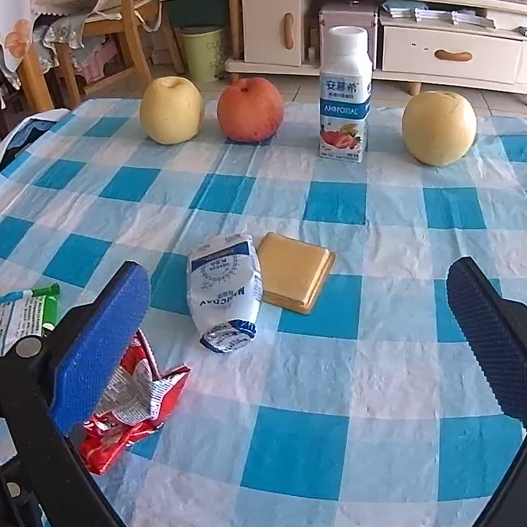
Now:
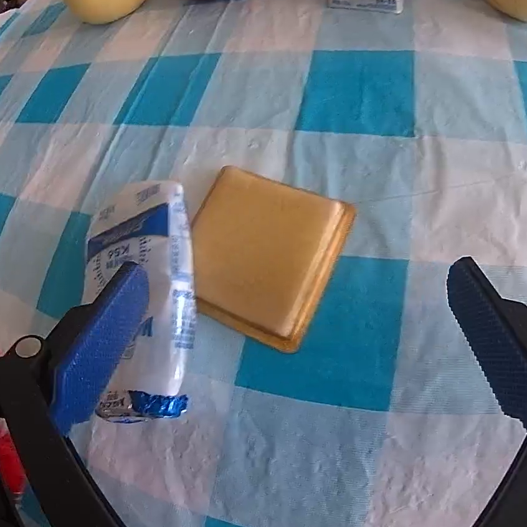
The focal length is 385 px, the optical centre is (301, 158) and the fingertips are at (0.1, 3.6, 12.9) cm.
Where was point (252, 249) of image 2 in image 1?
[286, 267]
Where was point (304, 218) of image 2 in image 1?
[311, 255]
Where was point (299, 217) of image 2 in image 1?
[309, 255]
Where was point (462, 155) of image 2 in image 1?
[389, 232]
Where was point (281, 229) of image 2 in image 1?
[300, 260]
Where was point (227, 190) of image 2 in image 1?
[270, 242]
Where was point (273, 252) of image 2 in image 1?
[296, 269]
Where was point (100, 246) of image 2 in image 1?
[203, 261]
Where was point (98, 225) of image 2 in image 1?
[198, 254]
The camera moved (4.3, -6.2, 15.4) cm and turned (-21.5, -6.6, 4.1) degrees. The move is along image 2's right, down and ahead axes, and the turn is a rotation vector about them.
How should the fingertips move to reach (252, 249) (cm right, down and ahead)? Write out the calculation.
Same point in image 1: (286, 267)
Lens distortion: small
Without the rotation = (286, 267) rotated by (21.5, 6.6, -4.1) degrees = (333, 119)
Parallax in y = 119 - 249 = -130 px
Pixels from centre = 119 - 158 = -39 px
Depth = (focal length * move down - pixels from centre * move ahead) / parallax = (385 * (-6.2) - (-39) * 15.4) / (-130) = (-2387 - (-600.6)) / (-130) = -1786.4 / (-130) = 13.7 cm
Right of the camera = (x - centre x) * depth / focal length = (252 - 301) * 13.7 / 385 = -1.7 cm
Down from the camera = (y - centre y) * depth / focal length = (249 - 158) * 13.7 / 385 = 3.2 cm
From the fingertips = (right, down, depth) - fingertips = (-1.7, 3.2, 13.7) - (0.1, 3.6, 12.9) = (-1.8, -0.4, 0.8) cm
Between the fingers? maybe
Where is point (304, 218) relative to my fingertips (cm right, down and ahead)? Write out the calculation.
Same point in image 1: (311, 255)
Lens distortion: small
Without the rotation = (311, 255) rotated by (21.5, 6.6, -4.1) degrees = (357, 106)
Parallax in y = 106 - 218 = -112 px
Pixels from centre = 106 - 158 = -52 px
Depth = (focal length * move down - pixels from centre * move ahead) / parallax = (385 * (-6.2) - (-52) * 15.4) / (-112) = (-2387 - (-800.8)) / (-112) = -1586.2 / (-112) = 14.2 cm
Right of the camera = (x - centre x) * depth / focal length = (304 - 301) * 14.2 / 385 = 0.1 cm
Down from the camera = (y - centre y) * depth / focal length = (218 - 158) * 14.2 / 385 = 2.2 cm
From the fingertips = (right, down, depth) - fingertips = (0.1, 2.2, 14.2) - (0.1, 3.6, 12.9) = (0.0, -1.4, 1.3) cm
Between the fingers? no
